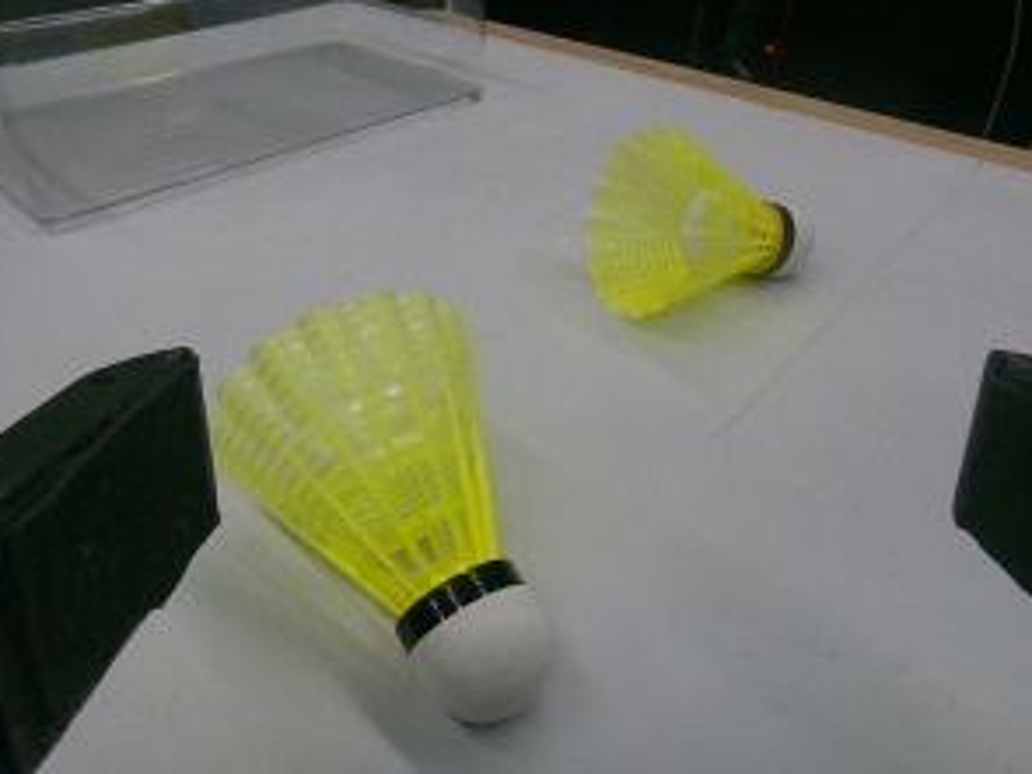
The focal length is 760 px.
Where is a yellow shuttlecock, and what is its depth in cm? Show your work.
Location: (344, 415)
Edge pixels: (316, 310), (420, 678)
Size in the image = √((420 − 316)² + (678 − 310)²) = 382 px
Physical size ≈ 7.3 cm
Distance = focal length × physical size / size in the image = 760 × 7.3 / 382 = 14.5 cm
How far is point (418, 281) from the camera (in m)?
0.28
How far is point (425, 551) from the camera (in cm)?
14.5
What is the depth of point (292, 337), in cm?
15.0
